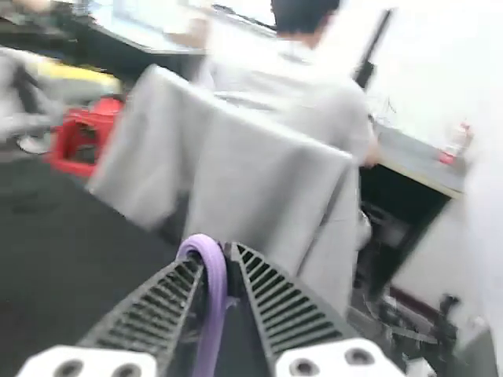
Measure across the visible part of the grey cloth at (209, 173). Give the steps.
Real size ≈ 54.8 cm
Edges: (115, 130), (356, 242)
Apparent size = sqrt((356 - 115)^2 + (242 - 130)^2) = 266 px
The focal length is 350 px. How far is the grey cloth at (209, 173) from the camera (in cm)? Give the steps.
Distance = focal length * real size / apparent size = 350 * 54.8 / 266 = 72.1 cm
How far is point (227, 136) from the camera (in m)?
0.649
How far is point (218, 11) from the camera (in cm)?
188.5
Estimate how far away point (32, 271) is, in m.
0.496
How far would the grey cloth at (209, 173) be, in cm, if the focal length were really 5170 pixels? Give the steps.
Distance = focal length * real size / apparent size = 5170 * 54.8 / 266 = 1065.1 cm
